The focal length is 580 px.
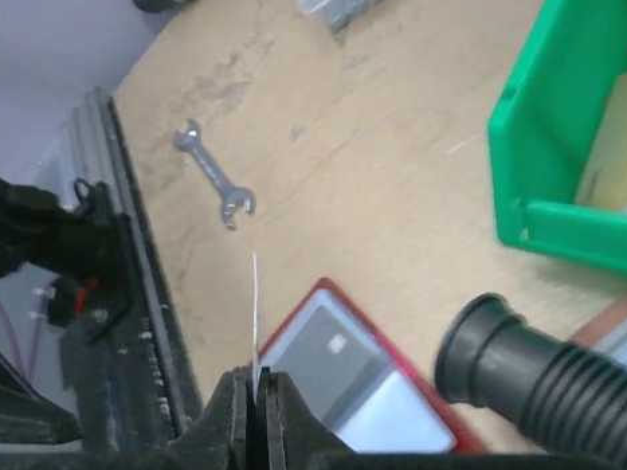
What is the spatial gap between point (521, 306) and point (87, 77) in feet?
2.21

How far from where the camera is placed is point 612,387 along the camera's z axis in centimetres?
21.9

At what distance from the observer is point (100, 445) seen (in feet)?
1.60

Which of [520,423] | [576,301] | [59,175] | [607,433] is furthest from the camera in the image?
[59,175]

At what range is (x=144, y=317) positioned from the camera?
0.52m

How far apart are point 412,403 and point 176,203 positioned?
332 mm

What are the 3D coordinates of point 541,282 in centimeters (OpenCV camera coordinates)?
(11.9, 2.5, 31.5)

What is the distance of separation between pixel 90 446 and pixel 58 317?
167mm

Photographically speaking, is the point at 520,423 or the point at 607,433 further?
the point at 520,423

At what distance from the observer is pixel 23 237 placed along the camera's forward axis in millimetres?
505

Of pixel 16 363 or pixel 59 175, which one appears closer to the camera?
pixel 16 363

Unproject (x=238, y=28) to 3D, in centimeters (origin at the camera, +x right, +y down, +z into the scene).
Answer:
(-8.0, -21.6, 61.3)

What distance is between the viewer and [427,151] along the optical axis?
395mm

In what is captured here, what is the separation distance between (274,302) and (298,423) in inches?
13.14

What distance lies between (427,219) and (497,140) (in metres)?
0.10

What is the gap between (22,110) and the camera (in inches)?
30.54

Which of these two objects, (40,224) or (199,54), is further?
(199,54)

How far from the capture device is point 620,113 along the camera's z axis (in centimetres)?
31.6

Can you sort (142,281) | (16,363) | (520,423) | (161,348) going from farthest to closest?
(16,363)
(142,281)
(161,348)
(520,423)

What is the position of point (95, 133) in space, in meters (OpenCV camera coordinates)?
(-0.279, -0.130, 0.729)

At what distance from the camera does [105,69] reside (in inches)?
30.73

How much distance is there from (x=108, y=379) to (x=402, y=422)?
30.6 cm

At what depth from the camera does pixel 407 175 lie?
398 mm
